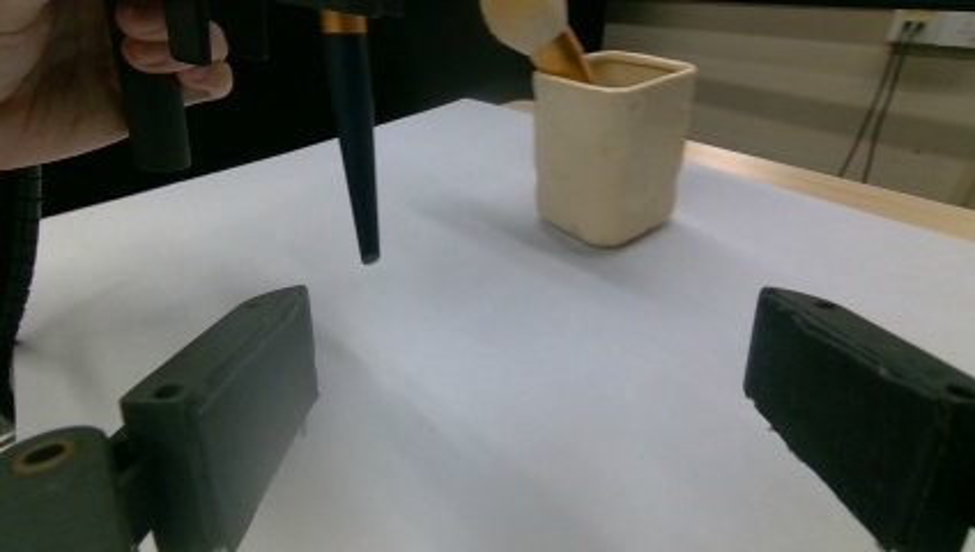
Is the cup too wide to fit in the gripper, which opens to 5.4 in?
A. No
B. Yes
A.
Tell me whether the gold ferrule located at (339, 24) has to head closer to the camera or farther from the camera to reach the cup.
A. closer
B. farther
B.
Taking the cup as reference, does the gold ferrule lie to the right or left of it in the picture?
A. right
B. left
B.
